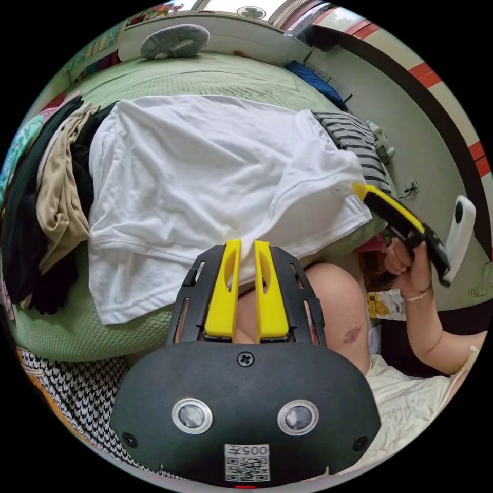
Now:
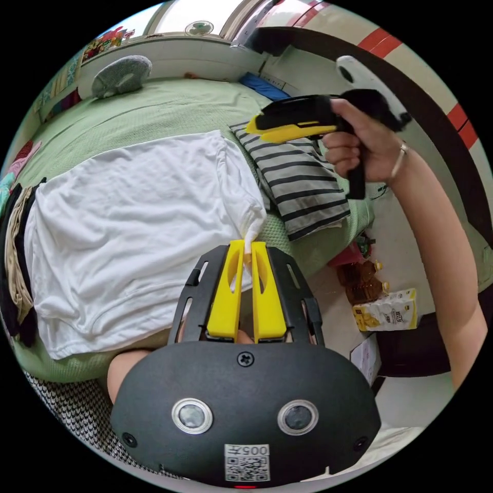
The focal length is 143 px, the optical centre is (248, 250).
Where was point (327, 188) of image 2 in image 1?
[383, 179]
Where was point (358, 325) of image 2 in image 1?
[369, 311]
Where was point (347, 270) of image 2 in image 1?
[368, 259]
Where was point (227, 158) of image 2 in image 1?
[324, 138]
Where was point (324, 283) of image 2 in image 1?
[348, 266]
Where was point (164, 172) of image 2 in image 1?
[284, 131]
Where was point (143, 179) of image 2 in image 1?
[269, 130]
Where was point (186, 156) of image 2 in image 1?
[295, 125]
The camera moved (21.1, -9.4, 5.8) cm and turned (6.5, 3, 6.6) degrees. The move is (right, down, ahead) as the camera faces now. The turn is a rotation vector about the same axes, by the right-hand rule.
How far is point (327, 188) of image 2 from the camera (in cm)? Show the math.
Same point in image 1: (383, 179)
Lens distortion: too large to triangulate
Estimated depth ~ 30.8 cm
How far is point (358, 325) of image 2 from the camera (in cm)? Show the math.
Same point in image 1: (369, 311)
Lens distortion: too large to triangulate
Estimated depth ~ 95.5 cm
